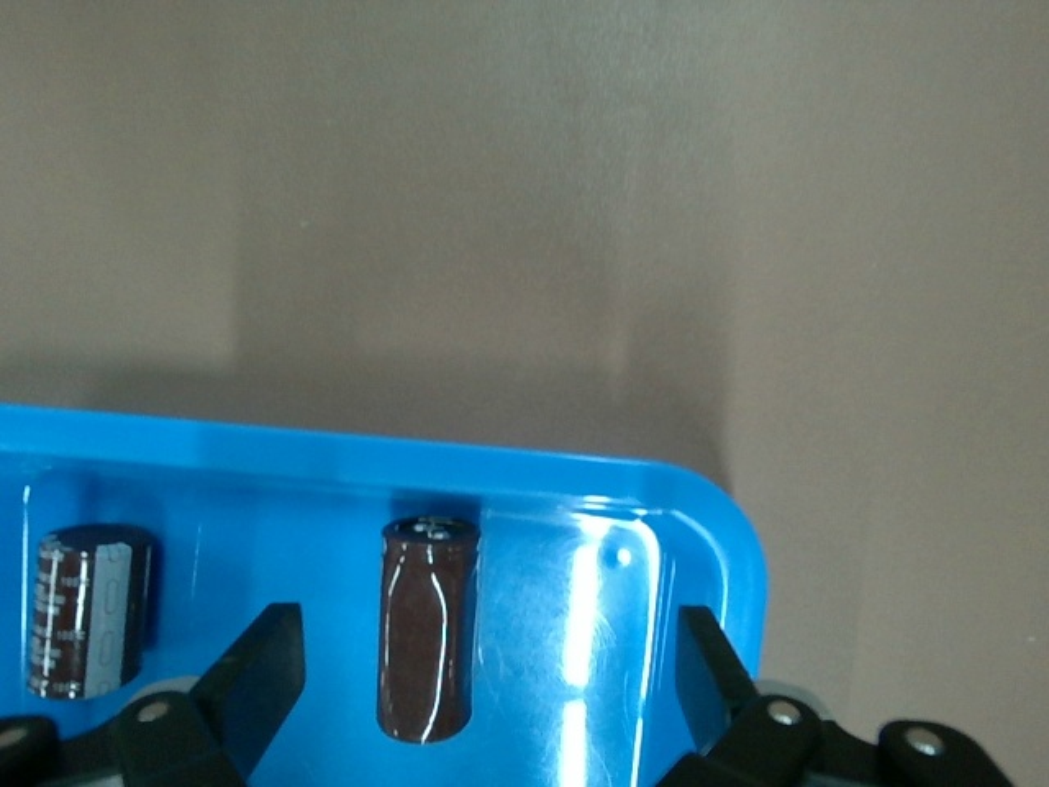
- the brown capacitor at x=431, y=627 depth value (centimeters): 18.3
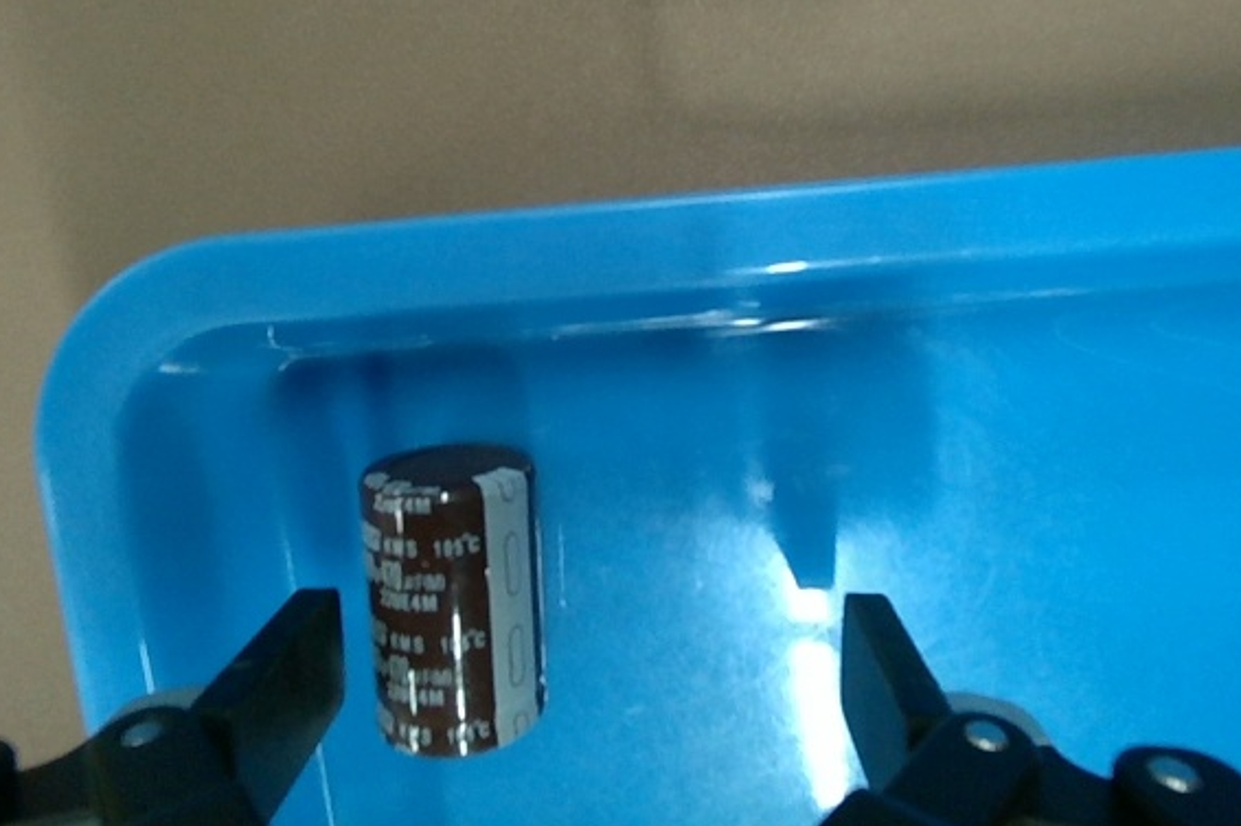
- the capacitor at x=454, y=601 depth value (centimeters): 13.4
